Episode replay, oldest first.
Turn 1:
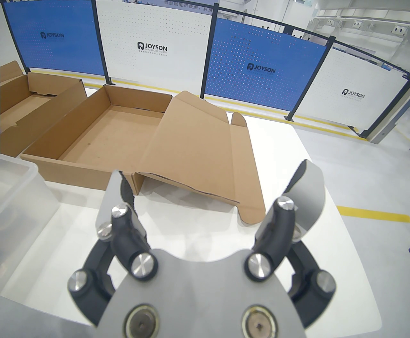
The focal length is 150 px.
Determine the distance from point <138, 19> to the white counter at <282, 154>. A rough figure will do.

2434 mm

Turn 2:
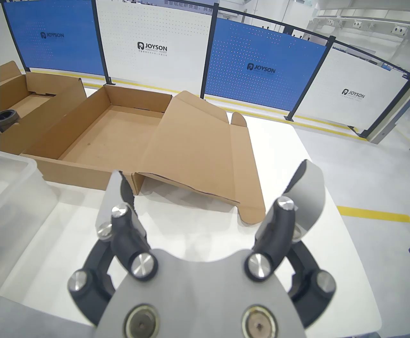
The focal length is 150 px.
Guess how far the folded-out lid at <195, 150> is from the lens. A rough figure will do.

351 mm

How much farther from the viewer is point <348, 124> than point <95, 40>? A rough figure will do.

477 mm

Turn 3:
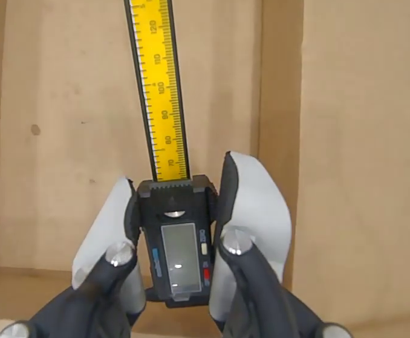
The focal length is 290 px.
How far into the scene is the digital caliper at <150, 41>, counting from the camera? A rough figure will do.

103 mm

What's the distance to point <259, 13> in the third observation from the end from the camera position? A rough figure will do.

2214 mm

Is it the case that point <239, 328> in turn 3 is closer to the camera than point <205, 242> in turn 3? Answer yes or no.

yes

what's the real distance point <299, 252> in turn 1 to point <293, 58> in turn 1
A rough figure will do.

2561 mm

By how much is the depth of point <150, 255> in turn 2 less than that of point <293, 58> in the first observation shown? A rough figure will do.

1853 mm

